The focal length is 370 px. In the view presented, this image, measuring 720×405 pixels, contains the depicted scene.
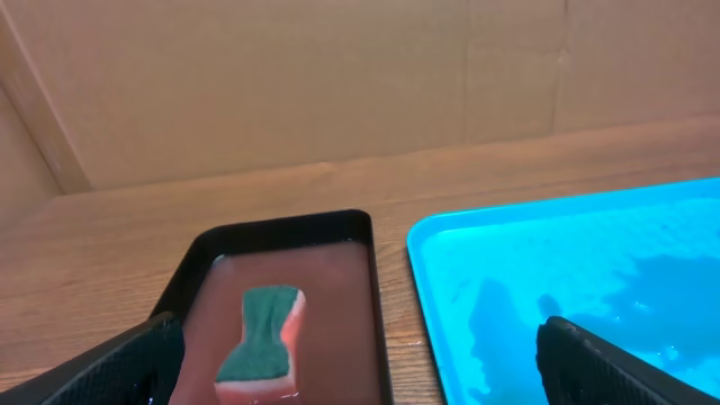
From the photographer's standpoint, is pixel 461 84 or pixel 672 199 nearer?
pixel 672 199

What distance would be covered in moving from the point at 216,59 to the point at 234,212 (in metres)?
0.242

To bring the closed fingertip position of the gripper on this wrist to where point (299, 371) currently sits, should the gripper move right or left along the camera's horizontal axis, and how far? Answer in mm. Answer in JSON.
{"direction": "left", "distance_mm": 46}

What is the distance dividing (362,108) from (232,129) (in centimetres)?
22.1

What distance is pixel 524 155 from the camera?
548 mm

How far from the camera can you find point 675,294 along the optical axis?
290 mm

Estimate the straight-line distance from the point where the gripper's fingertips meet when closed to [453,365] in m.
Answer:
0.199

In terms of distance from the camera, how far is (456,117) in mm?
601

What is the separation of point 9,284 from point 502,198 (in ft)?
1.971

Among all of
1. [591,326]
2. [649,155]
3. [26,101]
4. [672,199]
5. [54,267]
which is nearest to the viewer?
[591,326]

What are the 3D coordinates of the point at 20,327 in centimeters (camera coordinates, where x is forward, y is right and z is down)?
(36.0, -34.0, 12.4)

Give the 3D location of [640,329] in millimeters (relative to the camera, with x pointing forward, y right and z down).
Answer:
(268, 206, 93)

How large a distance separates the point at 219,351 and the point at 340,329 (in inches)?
3.94

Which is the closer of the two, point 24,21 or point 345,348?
point 345,348

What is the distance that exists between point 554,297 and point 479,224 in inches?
4.63

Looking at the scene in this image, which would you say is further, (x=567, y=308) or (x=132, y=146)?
(x=132, y=146)

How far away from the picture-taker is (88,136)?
0.614 meters

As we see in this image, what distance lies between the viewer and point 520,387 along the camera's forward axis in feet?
0.799

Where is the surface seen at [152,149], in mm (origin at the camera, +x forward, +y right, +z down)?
(624, -360, -94)

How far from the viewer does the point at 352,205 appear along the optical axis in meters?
0.486

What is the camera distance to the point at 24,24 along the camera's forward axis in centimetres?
53.3

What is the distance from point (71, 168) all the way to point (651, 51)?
980 millimetres

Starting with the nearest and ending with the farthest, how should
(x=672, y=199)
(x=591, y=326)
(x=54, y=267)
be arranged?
(x=591, y=326), (x=672, y=199), (x=54, y=267)

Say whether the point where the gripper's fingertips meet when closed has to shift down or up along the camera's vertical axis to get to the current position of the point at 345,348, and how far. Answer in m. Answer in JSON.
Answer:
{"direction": "down", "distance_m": 0.080}

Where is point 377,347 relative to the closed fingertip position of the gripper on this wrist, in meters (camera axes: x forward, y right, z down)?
(0.189, 0.013, 0.078)

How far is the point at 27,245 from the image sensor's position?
1.657 feet

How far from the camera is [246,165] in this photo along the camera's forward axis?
25.22 inches
